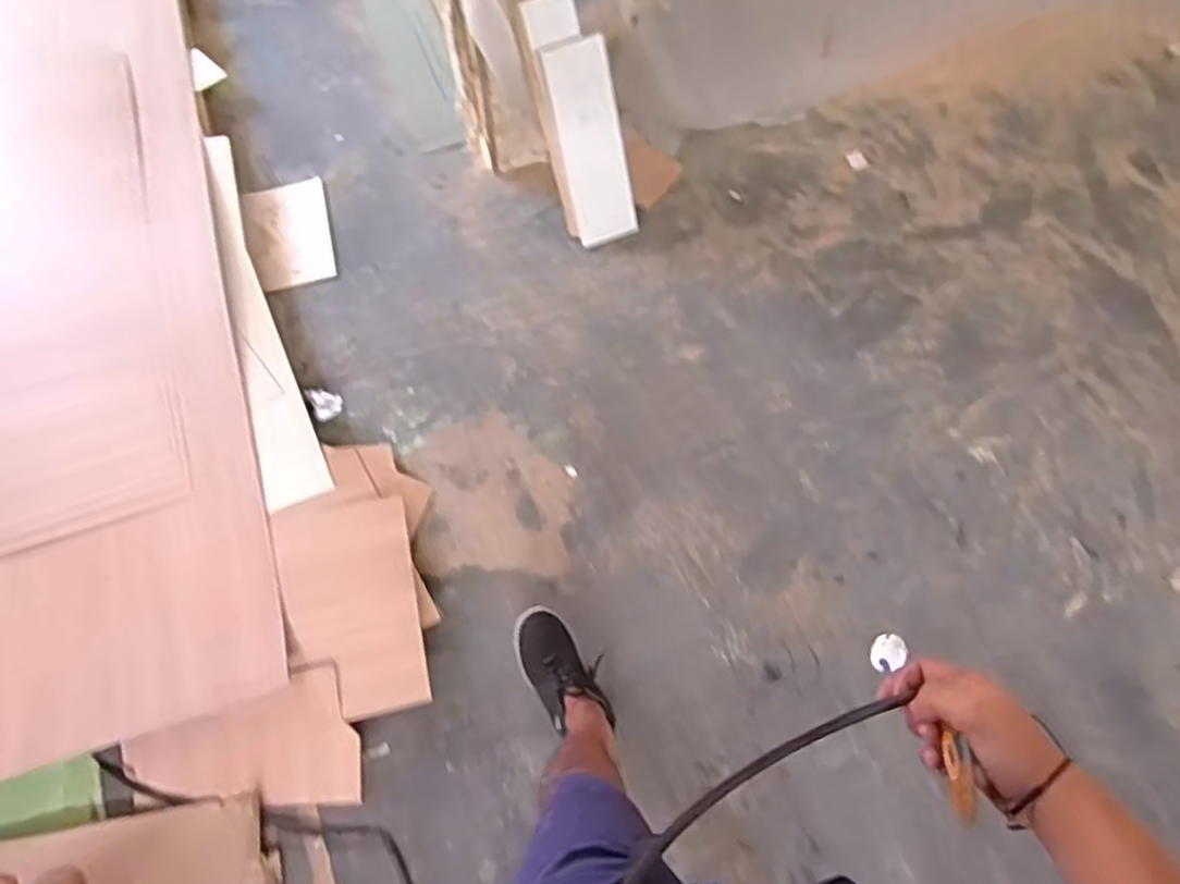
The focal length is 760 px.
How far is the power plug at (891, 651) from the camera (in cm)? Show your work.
Edge pixels: (887, 633), (887, 675)
Real span ≈ 4.7 cm
Apparent span = 675 − 633 = 42 px
Distance from the camera = focal length × real span / apparent span = 760 × 4.7 / 42 = 85.0 cm
